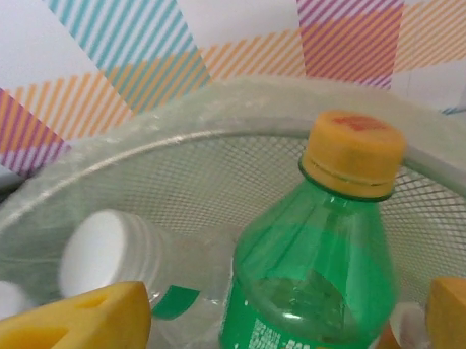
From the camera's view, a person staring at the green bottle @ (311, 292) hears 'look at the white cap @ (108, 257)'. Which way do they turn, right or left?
Left
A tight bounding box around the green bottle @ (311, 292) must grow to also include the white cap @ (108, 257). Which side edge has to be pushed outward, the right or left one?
Left
